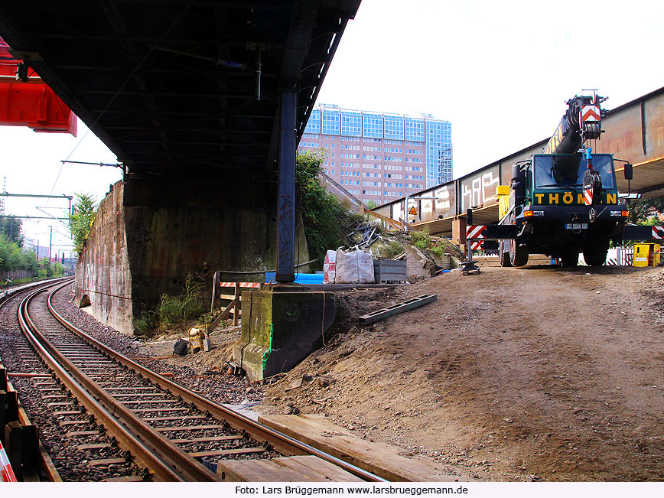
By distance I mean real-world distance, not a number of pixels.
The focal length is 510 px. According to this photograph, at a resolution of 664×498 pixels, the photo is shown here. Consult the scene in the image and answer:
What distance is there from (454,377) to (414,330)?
205 centimetres

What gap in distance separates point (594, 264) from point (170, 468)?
1067 centimetres

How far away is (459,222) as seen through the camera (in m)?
25.9

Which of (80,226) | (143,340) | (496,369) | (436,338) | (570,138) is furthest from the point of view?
(80,226)

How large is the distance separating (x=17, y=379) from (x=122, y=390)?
2723mm

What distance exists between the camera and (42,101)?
43.7 feet

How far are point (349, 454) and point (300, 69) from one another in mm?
7420

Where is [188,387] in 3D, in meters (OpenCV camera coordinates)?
(-2.40, 2.32, 8.59)

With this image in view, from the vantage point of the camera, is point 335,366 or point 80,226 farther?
point 80,226

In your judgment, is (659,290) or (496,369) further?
(659,290)

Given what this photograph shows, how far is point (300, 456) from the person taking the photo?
4587 millimetres

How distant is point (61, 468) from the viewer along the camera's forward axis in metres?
4.75

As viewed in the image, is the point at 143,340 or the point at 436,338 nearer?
the point at 436,338

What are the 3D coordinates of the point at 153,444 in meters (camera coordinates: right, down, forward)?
(-1.82, 1.99, 5.23)

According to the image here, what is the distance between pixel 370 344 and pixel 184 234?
11.4 metres

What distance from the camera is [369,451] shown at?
4.71m

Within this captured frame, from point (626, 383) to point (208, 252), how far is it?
14531 mm

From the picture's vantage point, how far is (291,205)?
32.6ft

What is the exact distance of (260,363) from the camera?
874 centimetres

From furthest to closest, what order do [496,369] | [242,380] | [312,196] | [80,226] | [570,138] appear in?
[80,226]
[312,196]
[570,138]
[242,380]
[496,369]

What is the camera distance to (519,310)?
8.08 m

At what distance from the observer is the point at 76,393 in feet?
25.8

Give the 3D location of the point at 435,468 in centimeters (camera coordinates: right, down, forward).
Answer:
(88, 187, 433)
